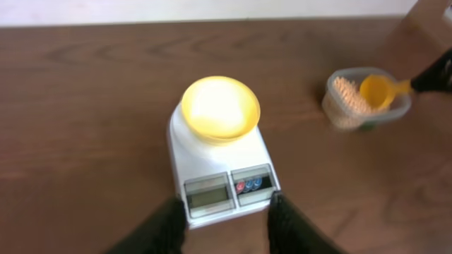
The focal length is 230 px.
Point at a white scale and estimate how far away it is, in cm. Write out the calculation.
Position in the image: (227, 182)
Edges: (173, 170), (264, 145)
Size in pixels = √((264 - 173)² + (170 - 145)²) = 94 px
Physical size ≈ 15.6 cm
Depth = focal length · physical size / size in pixels = 230 · 15.6 / 94 = 38.2 cm
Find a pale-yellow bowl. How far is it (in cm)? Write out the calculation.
Position in the image: (219, 103)
Edges: (202, 78), (238, 138)
Size in pixels = √((238 - 202)² + (138 - 78)²) = 70 px
Physical size ≈ 11.2 cm
Depth = focal length · physical size / size in pixels = 230 · 11.2 / 70 = 36.8 cm
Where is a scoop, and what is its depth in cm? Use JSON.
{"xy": [378, 90], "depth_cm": 43.8}
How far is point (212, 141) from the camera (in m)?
0.331
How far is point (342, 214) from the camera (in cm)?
37.6
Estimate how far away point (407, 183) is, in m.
0.431
